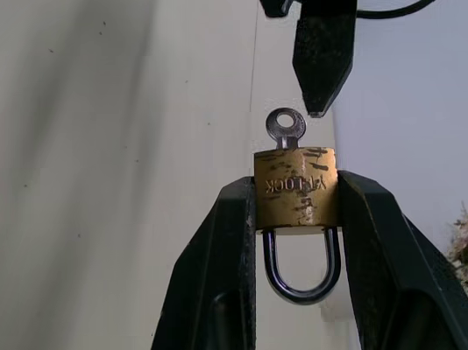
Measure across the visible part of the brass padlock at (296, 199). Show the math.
Actual size: about 5.7 cm
Opposite edges: (293, 109), (300, 304)
Apparent size = sqrt((300 - 293)^2 + (304 - 109)^2) = 195 px
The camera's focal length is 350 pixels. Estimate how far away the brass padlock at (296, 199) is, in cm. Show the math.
Distance from the camera = focal length * actual size / apparent size = 350 * 5.7 / 195 = 10.2 cm
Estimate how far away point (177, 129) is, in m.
0.262
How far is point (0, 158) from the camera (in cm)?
15.6
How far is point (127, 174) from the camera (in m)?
0.223
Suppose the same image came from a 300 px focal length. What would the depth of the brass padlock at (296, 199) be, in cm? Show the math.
Distance from the camera = focal length * actual size / apparent size = 300 * 5.7 / 195 = 8.8 cm
